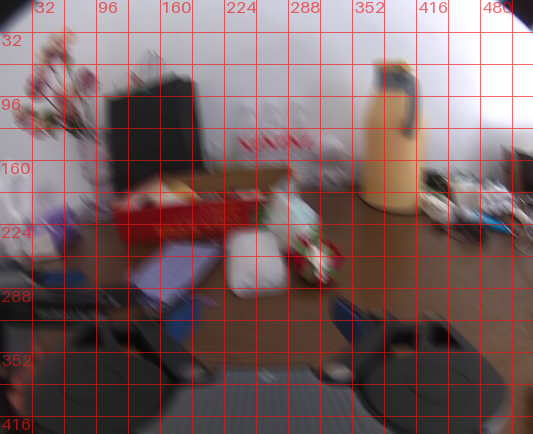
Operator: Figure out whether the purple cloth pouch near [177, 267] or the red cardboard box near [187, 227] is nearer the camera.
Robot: The purple cloth pouch
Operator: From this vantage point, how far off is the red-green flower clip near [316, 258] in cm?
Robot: Around 28.0 cm
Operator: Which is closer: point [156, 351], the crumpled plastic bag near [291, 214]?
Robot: Point [156, 351]
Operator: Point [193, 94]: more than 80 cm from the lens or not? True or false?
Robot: False
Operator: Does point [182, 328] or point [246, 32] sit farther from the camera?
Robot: Point [246, 32]
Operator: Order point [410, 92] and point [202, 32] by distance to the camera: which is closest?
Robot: Point [410, 92]
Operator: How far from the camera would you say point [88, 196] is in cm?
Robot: Around 74.1 cm
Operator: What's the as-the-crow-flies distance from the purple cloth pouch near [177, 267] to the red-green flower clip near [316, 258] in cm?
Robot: Around 19.1 cm
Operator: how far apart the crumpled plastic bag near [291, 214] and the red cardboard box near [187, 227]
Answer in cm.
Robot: Around 18.5 cm
